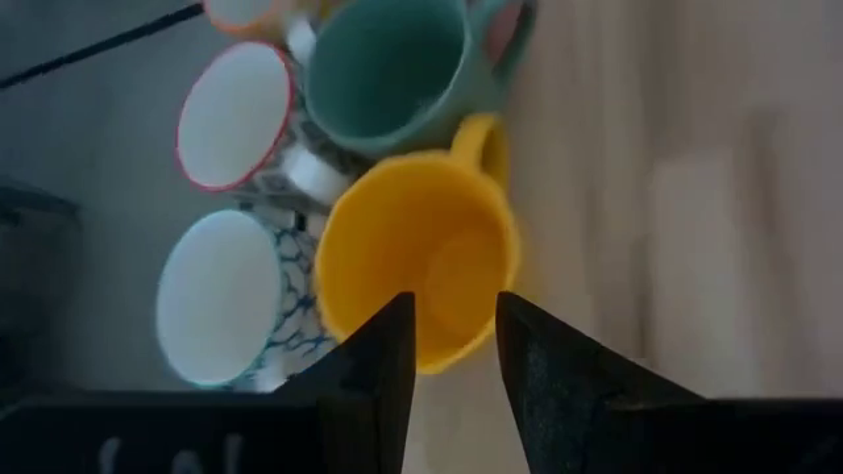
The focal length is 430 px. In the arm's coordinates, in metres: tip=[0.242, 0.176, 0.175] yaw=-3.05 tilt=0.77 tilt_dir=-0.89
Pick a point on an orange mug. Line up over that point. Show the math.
Orange mug: at (415, 269)
Where the gripper would land: (583, 340)
Offset right in the picture ~ -0.078 m
Offset up in the picture ~ 0.039 m
Picture right, in the arm's axes = (cos(yaw), sin(yaw)) = (cos(-3.05), sin(-3.05)) = (-0.996, -0.091)
Picture up, in the arm's axes = (-sin(yaw), cos(yaw)) = (0.091, -0.996)
Move = offset right * picture right + offset up * picture up = -0.078 * (-0.996, -0.091) + 0.039 * (0.091, -0.996) = (0.081, -0.032) m
Target = tip + move = (0.242, 0.176) + (0.081, -0.032) = (0.323, 0.144) m
Length of the move = sqrt(0.081**2 + (-0.032)**2) = 0.087 m
Lined up to begin with (within 0.02 m)? 0.087 >= 0.02, so no
